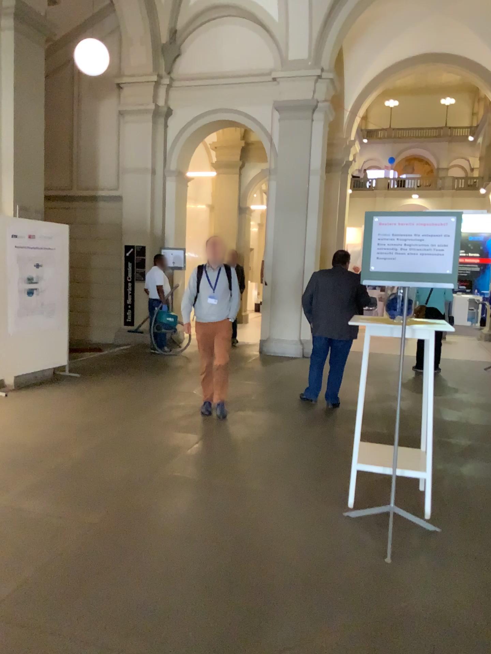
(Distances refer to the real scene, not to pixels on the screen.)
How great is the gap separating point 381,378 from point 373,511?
2.67 feet

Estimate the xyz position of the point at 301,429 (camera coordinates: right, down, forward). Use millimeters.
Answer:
(505, 953, 4953)

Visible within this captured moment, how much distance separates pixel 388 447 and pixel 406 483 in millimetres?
292

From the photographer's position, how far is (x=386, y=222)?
9.68ft

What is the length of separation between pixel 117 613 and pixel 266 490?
1.49 meters

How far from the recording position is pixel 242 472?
3.89m

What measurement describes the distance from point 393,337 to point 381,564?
122 cm

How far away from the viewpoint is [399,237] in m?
2.93

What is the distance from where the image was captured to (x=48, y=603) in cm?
233

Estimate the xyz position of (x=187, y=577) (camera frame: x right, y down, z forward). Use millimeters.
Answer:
(-282, 1190, 2553)

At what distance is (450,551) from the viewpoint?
114 inches

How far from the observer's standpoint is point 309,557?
279cm

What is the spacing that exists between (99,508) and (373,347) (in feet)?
6.21

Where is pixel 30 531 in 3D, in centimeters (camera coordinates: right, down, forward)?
(-117, 112, 293)

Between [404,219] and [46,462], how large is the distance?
2.95 meters

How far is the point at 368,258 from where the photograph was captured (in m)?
3.01

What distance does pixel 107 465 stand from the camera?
12.9 ft

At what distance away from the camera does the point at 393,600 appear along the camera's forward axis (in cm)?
246
